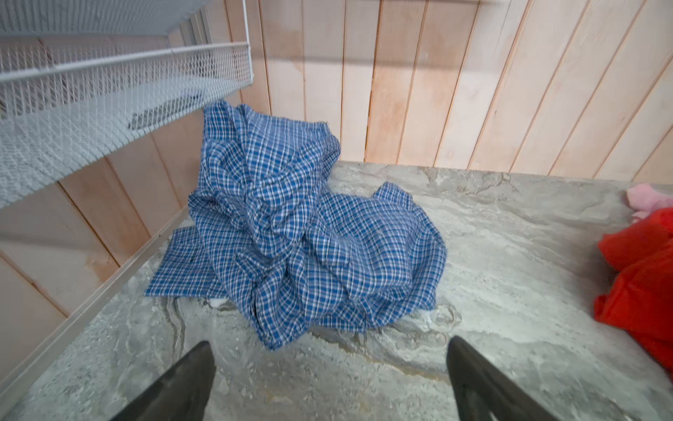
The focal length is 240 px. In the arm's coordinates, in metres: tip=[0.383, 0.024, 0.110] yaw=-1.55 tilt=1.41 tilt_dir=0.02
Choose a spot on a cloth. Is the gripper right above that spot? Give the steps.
Cloth: pixel (314, 256)
Where the gripper would land: below the image
Offset right in the image ≈ -0.011 m
Offset up in the image ≈ 0.090 m
Image right, in the arm's axes = (cos(yaw), sin(yaw)) = (cos(-1.55), sin(-1.55)) = (0.021, -1.000)
Image up, in the arm's axes = (-sin(yaw), cos(yaw)) = (1.000, 0.021)
Move = offset right × image right + offset up × image up = -0.011 × (0.021, -1.000) + 0.090 × (1.000, 0.021) = (0.090, 0.013) m
Target = tip + move = (0.383, 0.024) + (0.090, 0.013) = (0.473, 0.037) m
Length of the move = √(0.090² + 0.013²) = 0.091 m
Lined up (within 0.02 m)? 0.091 ≥ 0.02, so no
